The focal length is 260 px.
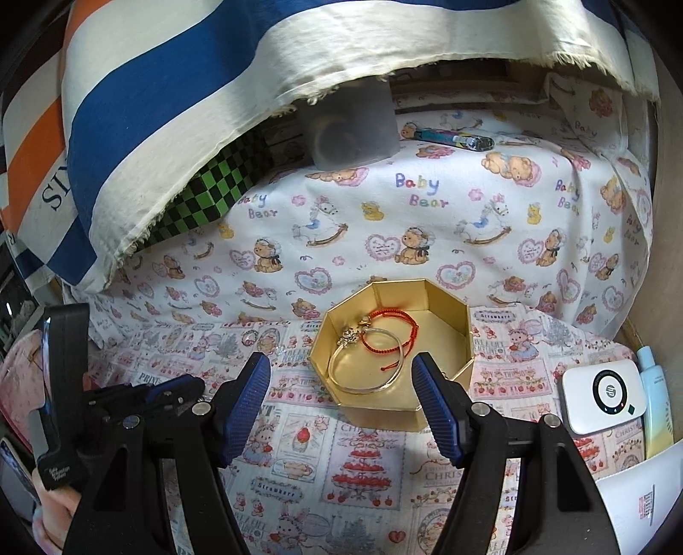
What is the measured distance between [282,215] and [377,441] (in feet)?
0.625

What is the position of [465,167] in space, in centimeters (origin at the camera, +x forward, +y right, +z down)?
(15.5, 8.6, -8.4)

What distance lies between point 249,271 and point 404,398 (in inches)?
7.30

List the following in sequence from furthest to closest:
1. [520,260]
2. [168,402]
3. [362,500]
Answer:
[520,260] → [168,402] → [362,500]

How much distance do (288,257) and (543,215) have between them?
228 mm

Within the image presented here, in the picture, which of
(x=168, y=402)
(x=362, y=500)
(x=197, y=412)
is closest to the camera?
(x=197, y=412)

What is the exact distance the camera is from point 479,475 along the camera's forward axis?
45 millimetres

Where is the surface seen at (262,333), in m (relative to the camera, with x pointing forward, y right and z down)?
(0.286, -0.090, 0.052)

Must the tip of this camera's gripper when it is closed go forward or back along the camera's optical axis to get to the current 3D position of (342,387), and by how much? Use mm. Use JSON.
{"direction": "forward", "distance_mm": 77}

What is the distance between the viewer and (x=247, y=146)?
22.8 cm

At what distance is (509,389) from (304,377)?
0.176 metres

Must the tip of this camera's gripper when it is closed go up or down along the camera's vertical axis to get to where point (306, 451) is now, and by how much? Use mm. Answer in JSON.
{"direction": "down", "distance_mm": 87}

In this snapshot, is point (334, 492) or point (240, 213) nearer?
point (334, 492)

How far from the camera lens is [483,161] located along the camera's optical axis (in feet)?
0.491

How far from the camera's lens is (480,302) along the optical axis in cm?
23.5

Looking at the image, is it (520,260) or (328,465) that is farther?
(520,260)

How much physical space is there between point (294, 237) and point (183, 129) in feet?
0.429

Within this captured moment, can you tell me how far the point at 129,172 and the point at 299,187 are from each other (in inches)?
5.07

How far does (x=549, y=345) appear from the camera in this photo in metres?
0.177

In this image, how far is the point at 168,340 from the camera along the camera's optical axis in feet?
1.064

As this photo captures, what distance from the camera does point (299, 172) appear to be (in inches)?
7.92

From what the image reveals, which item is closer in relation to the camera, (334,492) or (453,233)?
(334,492)

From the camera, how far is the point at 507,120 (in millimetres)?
196

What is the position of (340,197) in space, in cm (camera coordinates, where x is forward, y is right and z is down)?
(18.8, -0.1, -6.8)

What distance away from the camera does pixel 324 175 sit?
0.185m

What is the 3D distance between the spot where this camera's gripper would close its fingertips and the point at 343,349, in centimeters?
11.1

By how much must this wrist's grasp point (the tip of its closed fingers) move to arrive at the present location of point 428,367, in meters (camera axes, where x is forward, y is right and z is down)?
(-0.032, 0.033, -0.005)
